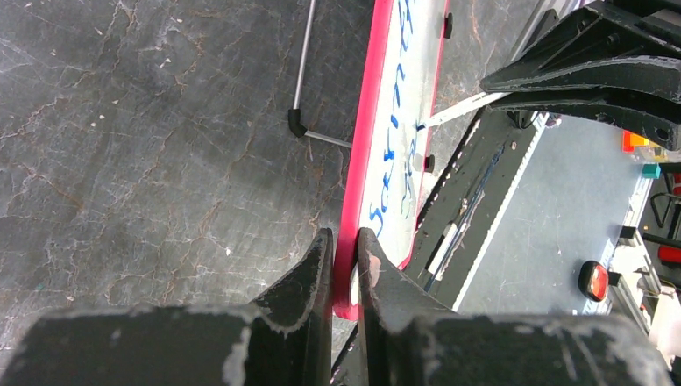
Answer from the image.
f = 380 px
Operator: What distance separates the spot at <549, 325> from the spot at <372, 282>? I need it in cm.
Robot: roughly 6.2 cm
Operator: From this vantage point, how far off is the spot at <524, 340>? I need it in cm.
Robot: roughly 3.4 cm
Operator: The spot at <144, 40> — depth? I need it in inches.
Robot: roughly 10.6 in
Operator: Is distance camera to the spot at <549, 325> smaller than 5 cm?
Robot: yes
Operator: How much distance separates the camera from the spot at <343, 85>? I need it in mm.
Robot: roughly 366 mm
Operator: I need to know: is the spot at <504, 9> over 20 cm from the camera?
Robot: yes
